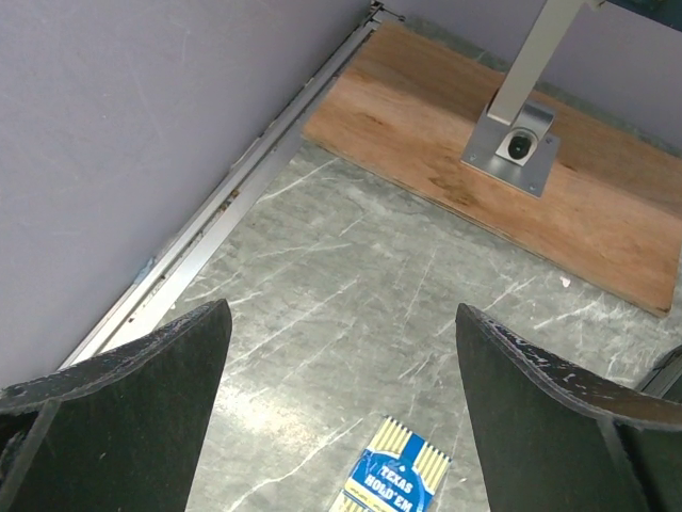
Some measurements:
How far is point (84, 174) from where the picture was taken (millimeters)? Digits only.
342
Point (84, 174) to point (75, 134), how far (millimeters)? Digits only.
35
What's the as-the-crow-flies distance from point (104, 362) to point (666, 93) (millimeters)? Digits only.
665
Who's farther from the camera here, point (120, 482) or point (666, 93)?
point (666, 93)
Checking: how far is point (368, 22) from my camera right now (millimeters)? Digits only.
639
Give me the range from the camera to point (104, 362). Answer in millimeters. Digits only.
94
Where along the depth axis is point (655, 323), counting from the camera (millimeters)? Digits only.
470
